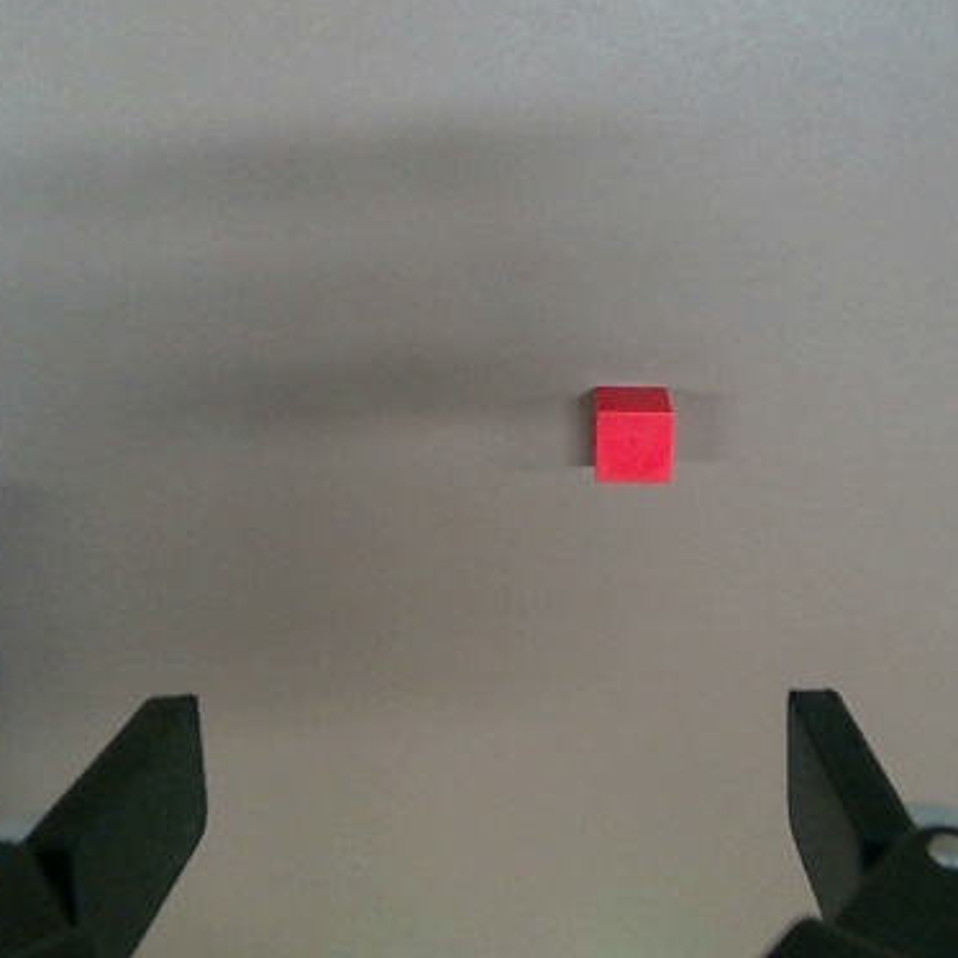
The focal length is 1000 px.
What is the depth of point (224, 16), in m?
0.431
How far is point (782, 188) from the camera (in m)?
0.455
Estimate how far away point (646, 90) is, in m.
0.441
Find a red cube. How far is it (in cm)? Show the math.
Position in the image: (633, 413)
Endpoints: (633, 388), (633, 482)
Size in the image = 482 − 388 = 94 px
Actual size ≈ 4.4 cm
Distance = focal length × actual size / size in the image = 1000 × 4.4 / 94 = 46.8 cm
